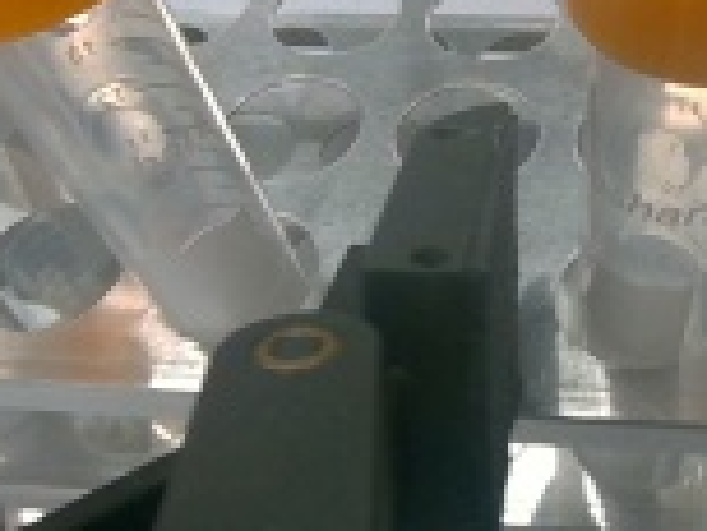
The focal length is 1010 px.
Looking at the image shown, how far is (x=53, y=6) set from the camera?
82 mm

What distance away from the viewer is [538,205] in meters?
0.119

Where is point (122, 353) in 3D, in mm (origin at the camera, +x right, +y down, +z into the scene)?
(-24, 9, 116)

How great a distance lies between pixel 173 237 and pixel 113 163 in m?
0.011

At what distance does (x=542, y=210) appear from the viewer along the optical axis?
0.389ft

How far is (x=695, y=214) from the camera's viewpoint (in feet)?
0.259

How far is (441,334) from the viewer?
0.074 meters

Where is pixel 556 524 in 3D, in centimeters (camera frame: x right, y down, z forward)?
(2.4, 3.1, 12.0)

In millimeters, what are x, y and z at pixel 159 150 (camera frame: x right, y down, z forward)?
(-17, -10, 95)

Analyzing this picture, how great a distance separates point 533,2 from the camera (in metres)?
0.143

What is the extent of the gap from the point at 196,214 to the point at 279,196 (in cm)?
2.1

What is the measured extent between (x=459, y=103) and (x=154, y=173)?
0.049 metres

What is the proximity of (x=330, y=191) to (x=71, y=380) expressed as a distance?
3.4 centimetres

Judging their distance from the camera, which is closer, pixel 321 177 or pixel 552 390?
pixel 552 390

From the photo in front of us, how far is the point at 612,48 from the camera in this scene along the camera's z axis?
0.218ft

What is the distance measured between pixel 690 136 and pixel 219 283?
2.04 inches

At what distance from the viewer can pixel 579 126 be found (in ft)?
0.414

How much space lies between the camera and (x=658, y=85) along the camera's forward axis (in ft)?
0.219

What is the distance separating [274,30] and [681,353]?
0.265ft
